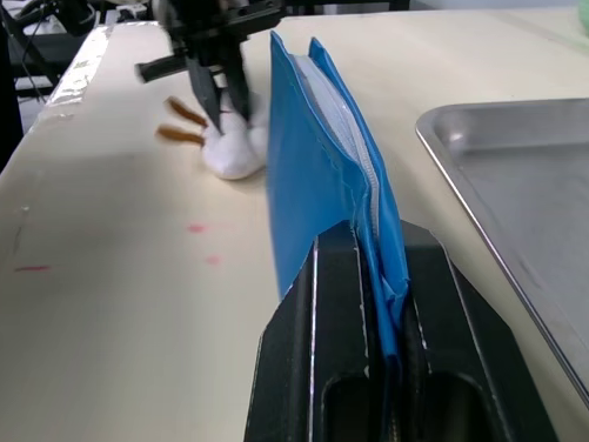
which is nearer, the spot at x=227, y=203 or the spot at x=539, y=310
Answer:
The spot at x=539, y=310
which is nearer, the spot at x=66, y=246 or the spot at x=254, y=118
Answer:
The spot at x=66, y=246
I'm checking: the spot at x=173, y=229 further than 20 centimeters from the camera?
Answer:
Yes
What depth does the camera see the spot at x=581, y=186 at?
Answer:
Roughly 28.1 centimeters
So how far away from us is the spot at x=213, y=115 in this picture?
Answer:
Roughly 29.8 centimeters
From the spot at x=227, y=203, how far is the spot at x=254, y=118?
Answer:
Roughly 6.2 centimeters
So how far is the spot at x=539, y=310 from the spot at x=581, y=186?
Answer:
Roughly 14.3 centimeters
Give the 3D distance separating the spot at x=173, y=229 and the spot at x=213, y=115.
Answer:
Roughly 8.2 centimeters
